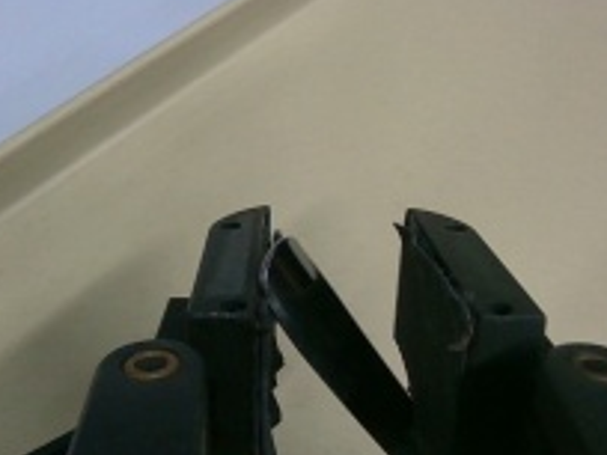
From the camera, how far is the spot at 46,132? 14.1 cm
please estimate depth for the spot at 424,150 17.8 cm
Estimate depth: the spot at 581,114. 19.9 cm
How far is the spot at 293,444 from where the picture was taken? 13.7 cm
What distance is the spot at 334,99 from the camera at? 17.7 cm
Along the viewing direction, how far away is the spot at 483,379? 7.7 cm
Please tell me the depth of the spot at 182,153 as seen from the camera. 15.8 cm
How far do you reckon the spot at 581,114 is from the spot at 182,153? 12.2 cm
